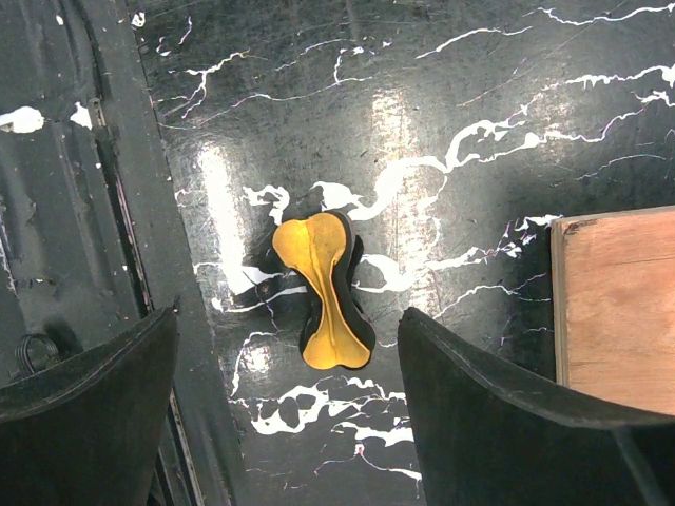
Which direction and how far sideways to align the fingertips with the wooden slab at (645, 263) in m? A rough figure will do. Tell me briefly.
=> Something like 0.17 m right.
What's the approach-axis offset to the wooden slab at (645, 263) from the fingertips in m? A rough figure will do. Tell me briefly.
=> Approximately 0.05 m.
